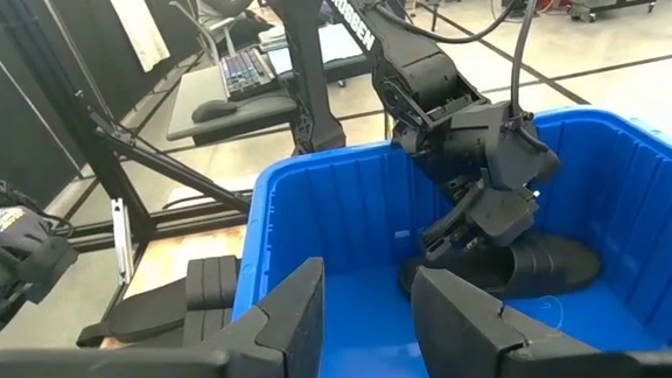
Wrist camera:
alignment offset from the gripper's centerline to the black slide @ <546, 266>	right: 10 inches, down: 7 inches
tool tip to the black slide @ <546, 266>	17 inches
